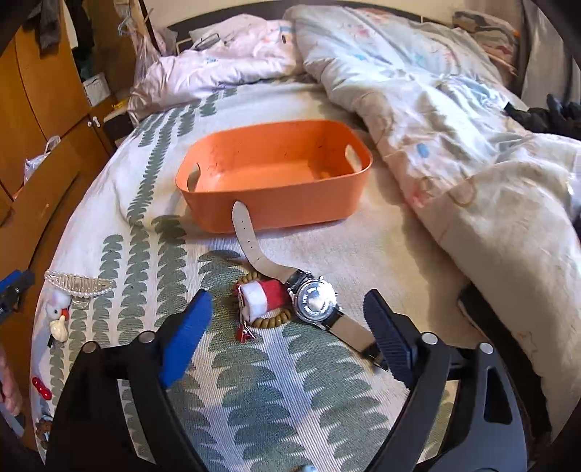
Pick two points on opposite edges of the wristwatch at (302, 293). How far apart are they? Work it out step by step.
Actual size ~ 3.3 cm
Edges: (292, 305), (319, 277)
Size in pixels = sqrt((319 - 292)**2 + (305 - 277)**2) = 39 px
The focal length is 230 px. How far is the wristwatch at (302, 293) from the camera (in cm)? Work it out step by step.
Depth = focal length * actual size / size in pixels = 230 * 3.3 / 39 = 19.5 cm
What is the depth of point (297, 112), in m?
0.46
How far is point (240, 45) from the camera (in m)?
0.63
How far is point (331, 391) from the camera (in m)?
0.14
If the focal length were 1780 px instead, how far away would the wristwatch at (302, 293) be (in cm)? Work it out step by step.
Depth = focal length * actual size / size in pixels = 1780 * 3.3 / 39 = 150.6 cm
